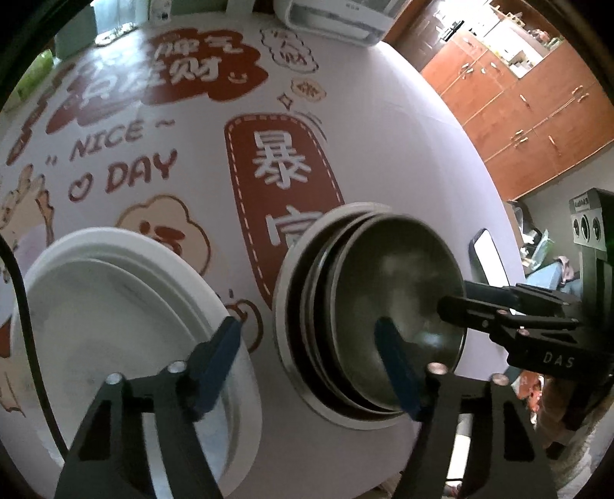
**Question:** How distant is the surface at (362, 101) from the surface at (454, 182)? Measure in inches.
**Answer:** 7.3

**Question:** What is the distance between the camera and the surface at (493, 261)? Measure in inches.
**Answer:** 10.7

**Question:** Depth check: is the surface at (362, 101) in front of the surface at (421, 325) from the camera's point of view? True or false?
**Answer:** False

